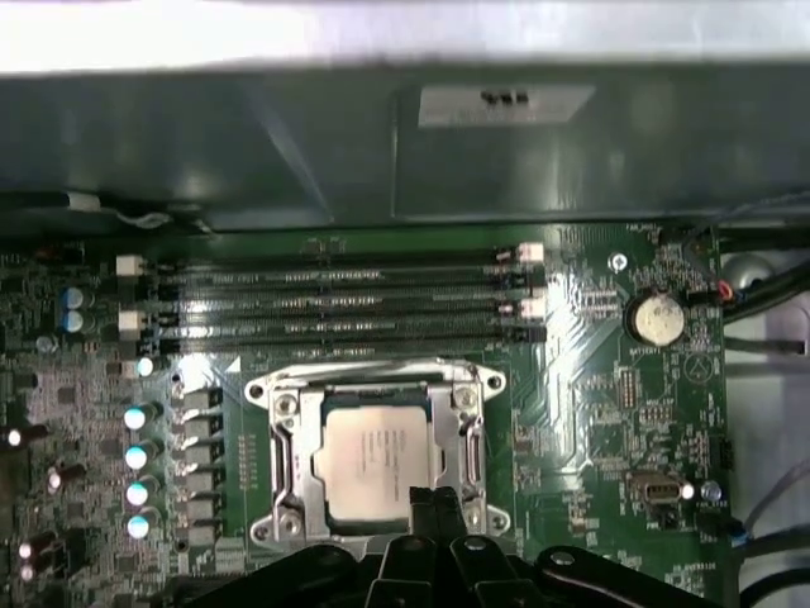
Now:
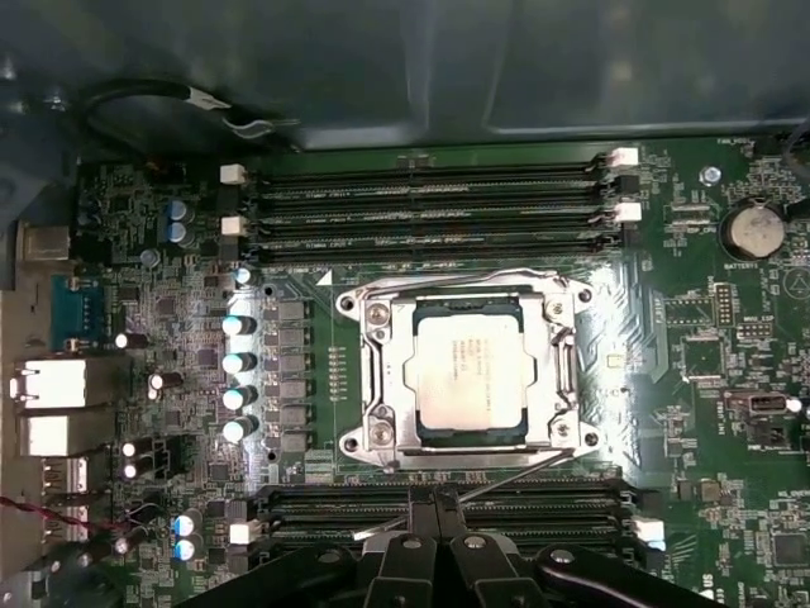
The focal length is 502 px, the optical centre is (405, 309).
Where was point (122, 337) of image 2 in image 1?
[15, 434]
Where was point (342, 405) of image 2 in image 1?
[252, 494]
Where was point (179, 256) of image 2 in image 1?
[79, 342]
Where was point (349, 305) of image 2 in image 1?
[259, 393]
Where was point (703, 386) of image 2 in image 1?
[606, 469]
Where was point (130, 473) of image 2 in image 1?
[27, 575]
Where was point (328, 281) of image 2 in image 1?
[237, 368]
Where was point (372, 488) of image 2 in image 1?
hidden
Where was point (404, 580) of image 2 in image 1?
on the gripper
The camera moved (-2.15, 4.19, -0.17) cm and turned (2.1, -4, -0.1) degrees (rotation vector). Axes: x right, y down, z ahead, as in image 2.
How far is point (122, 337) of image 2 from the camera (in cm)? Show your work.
In image 1: (15, 434)
Lens distortion: small
Without the rotation = (15, 434) rotated by (-2.1, 4, 0.1) degrees = (65, 446)
Shift in y = 446 - 337 = 109 px
Pixels from centre = 446 - 309 = 137 px
Depth = (focal length * move down - pixels from centre * move ahead) / shift = (502 * 4.19 - 137 * (-0.17)) / 109 = (2103.38 - (-23.29)) / 109 = 2126.67 / 109 = 19.5 cm
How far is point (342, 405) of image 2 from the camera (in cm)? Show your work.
In image 1: (252, 494)
Lens distortion: small
Without the rotation = (252, 494) rotated by (-2.1, 4, 0.1) degrees = (287, 511)
Shift in y = 511 - 405 = 106 px
Pixels from centre = 511 - 309 = 202 px
Depth = (focal length * move down - pixels from centre * move ahead) / shift = (502 * 4.19 - 202 * (-0.17)) / 106 = (2103.38 - (-34.34)) / 106 = 2137.72 / 106 = 20.2 cm
